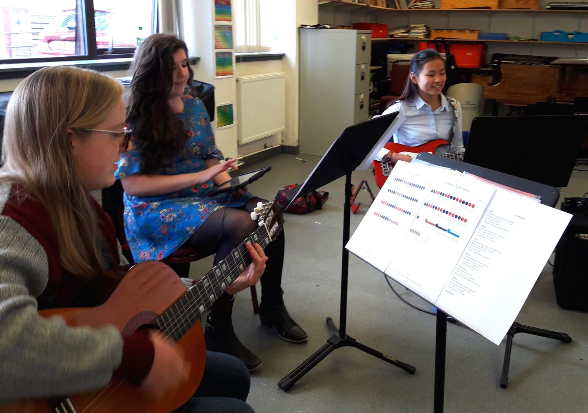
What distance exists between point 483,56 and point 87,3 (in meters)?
5.04

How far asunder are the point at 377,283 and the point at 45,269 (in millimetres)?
1941

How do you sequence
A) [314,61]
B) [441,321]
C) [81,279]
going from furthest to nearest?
[314,61], [441,321], [81,279]

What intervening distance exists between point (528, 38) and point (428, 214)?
595 centimetres

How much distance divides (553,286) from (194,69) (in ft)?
9.30

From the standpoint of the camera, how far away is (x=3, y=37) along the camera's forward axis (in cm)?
266

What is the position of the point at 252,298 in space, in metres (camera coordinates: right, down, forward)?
(-0.19, 0.41, 2.23)

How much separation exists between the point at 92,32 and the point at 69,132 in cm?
260

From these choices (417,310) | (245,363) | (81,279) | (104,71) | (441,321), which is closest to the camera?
(81,279)

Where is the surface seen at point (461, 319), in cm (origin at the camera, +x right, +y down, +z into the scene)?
(36, 24, 108)

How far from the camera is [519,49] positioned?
20.8 ft

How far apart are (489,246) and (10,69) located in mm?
2426

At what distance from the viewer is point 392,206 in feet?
4.55

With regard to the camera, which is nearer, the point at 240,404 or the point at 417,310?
the point at 240,404

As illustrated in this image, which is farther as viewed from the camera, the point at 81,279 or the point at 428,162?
the point at 428,162

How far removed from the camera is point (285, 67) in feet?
16.6

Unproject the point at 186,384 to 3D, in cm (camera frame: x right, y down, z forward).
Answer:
(-23, 38, 106)

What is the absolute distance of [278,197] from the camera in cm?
216

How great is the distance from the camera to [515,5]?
6047 millimetres

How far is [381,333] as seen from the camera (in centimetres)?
212

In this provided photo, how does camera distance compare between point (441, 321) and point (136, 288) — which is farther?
point (441, 321)

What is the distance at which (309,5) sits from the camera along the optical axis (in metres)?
5.05

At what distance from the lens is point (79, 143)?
37.6 inches
